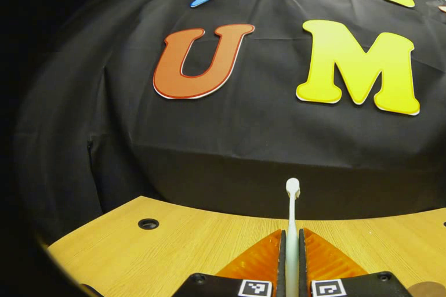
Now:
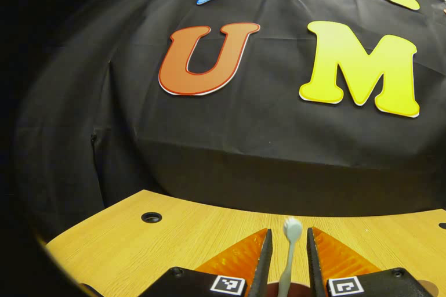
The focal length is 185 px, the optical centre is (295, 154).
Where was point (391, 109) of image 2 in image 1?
[390, 107]
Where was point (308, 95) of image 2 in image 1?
[306, 95]
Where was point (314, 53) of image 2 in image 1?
[310, 52]
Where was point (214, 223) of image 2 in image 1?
[212, 228]
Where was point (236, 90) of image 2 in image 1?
[232, 92]
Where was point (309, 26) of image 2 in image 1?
[305, 25]
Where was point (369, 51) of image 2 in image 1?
[366, 49]
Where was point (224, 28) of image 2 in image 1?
[218, 30]
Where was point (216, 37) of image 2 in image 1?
[210, 39]
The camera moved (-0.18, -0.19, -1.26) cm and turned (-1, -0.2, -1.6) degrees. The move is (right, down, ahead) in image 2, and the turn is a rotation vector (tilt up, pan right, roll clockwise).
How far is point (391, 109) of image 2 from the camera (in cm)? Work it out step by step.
Match in image 1: (390, 107)
Lens distortion: too large to triangulate
Estimated depth ≈ 41.8 cm
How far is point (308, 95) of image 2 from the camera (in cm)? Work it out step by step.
Match in image 1: (306, 95)
Lens distortion: too large to triangulate
Estimated depth ≈ 41.6 cm
